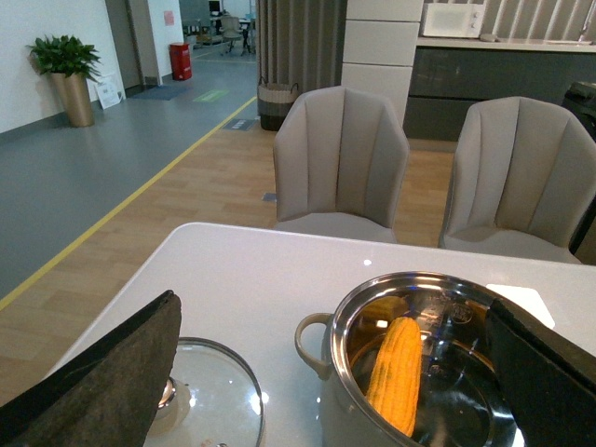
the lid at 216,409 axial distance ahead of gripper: 211 millimeters.
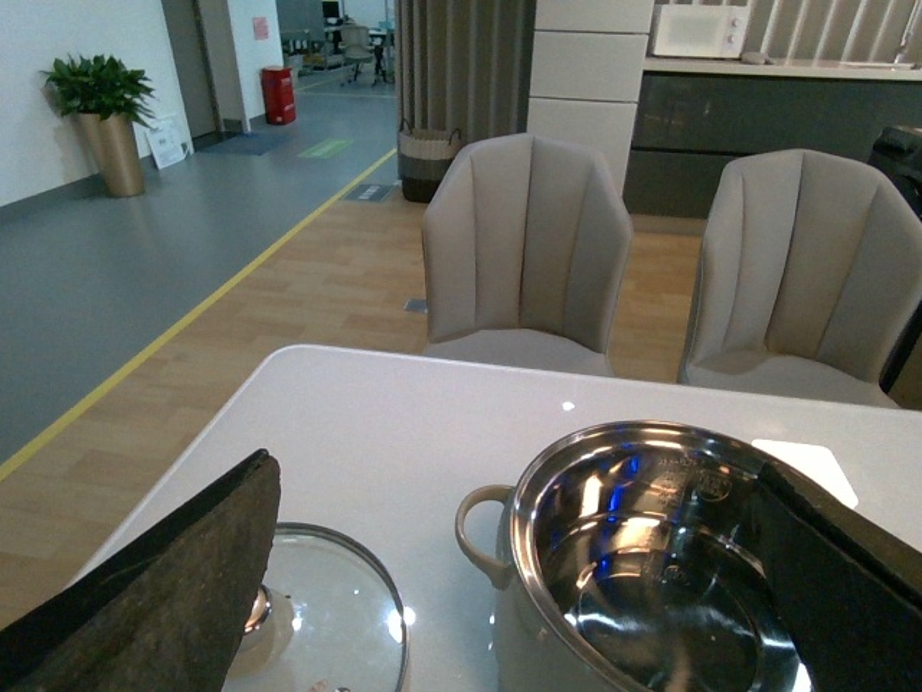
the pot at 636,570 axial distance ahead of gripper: 234 millimeters.
